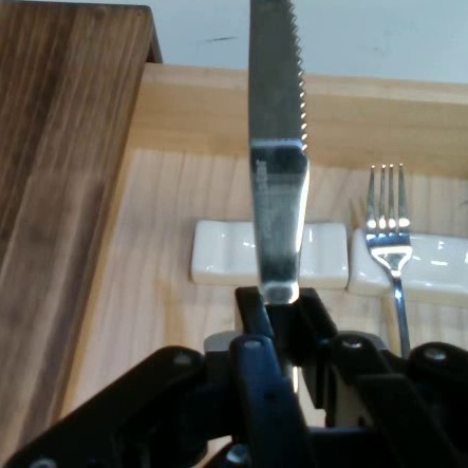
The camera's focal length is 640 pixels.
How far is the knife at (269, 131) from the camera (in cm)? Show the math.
Actual size ≈ 1.3 cm
Edges: (249, 133), (304, 130)
Apparent size = √((304 - 249)² + (133 - 130)²) = 55 px
Distance from the camera = focal length · actual size / apparent size = 640 · 1.3 / 55 = 15.1 cm
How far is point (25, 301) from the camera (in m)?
0.35
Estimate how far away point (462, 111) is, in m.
0.39
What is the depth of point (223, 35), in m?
0.58
